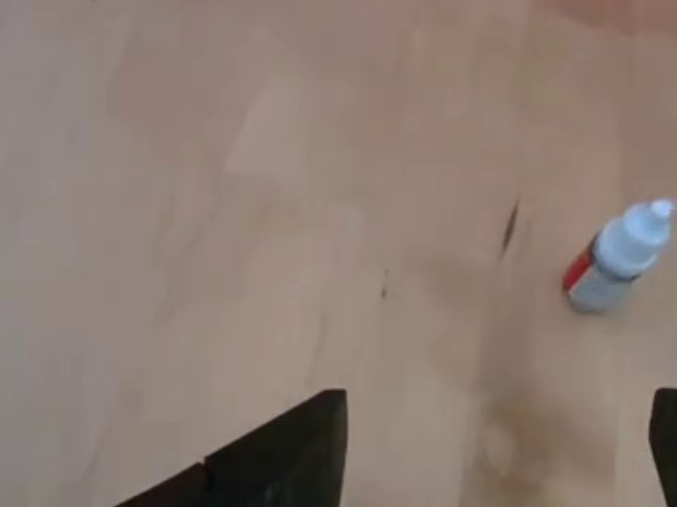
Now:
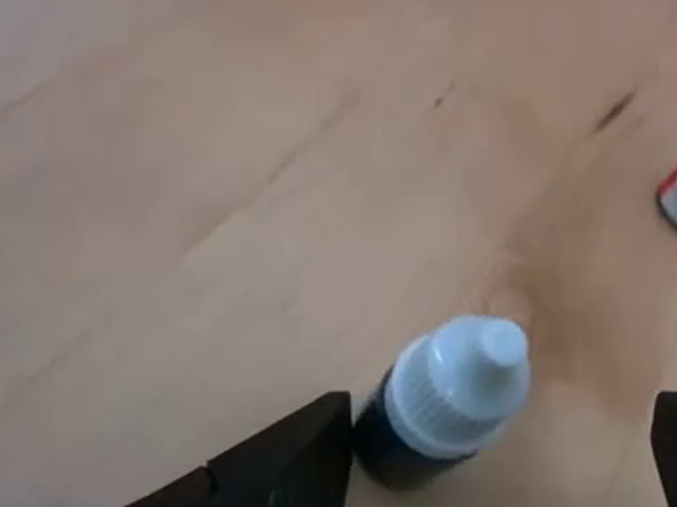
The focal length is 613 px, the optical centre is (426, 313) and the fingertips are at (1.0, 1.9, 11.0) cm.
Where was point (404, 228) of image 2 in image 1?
[405, 415]
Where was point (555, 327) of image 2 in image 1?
[532, 437]
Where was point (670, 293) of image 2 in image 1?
[598, 368]
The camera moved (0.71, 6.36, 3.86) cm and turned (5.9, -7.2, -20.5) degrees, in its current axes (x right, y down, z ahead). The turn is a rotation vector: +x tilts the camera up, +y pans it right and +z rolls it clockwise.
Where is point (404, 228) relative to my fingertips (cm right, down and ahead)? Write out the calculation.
Match in image 1: (405, 415)
Lens distortion: small
With the camera's turn undone = (405, 415) rotated by (-5.9, 7.2, 20.5) degrees = (434, 479)
Parallax in y = 479 - 228 = 251 px
Pixels from centre = 479 - 313 = 166 px
Depth = (focal length · move down - pixels from centre · move ahead) / parallax = (613 · 6.36 - 166 · 3.86) / 251 = (3898.68 - 640.76) / 251 = 3257.92 / 251 = 13.0 cm
Right of the camera = (x - centre x) · depth / focal length = (404 - 426) · 13.0 / 613 = -0.5 cm
Down from the camera = (y - centre y) · depth / focal length = (228 - 313) · 13.0 / 613 = -1.8 cm
Offset = (right, down, depth) - fingertips = (-0.5, -1.8, 13.0) - (1.0, 1.9, 11.0) = (-1.5, -3.7, 2.0) cm
Between the fingers? no
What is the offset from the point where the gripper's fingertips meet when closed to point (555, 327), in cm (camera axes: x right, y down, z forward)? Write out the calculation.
Match in image 1: (532, 437)
Lens distortion: small
With the camera's turn undone = (532, 437) rotated by (-5.9, 7.2, 20.5) degrees = (551, 553)
Parallax in y = 553 - 327 = 226 px
Pixels from centre = 553 - 313 = 240 px
Depth = (focal length · move down - pixels from centre · move ahead) / parallax = (613 · 6.36 - 240 · 3.86) / 226 = (3898.68 - 926.4) / 226 = 2972.28 / 226 = 13.2 cm
Right of the camera = (x - centre x) · depth / focal length = (555 - 426) · 13.2 / 613 = 2.8 cm
Down from the camera = (y - centre y) · depth / focal length = (327 - 313) · 13.2 / 613 = 0.3 cm
Offset = (right, down, depth) - fingertips = (2.8, 0.3, 13.2) - (1.0, 1.9, 11.0) = (1.8, -1.6, 2.2) cm
Between the fingers? no
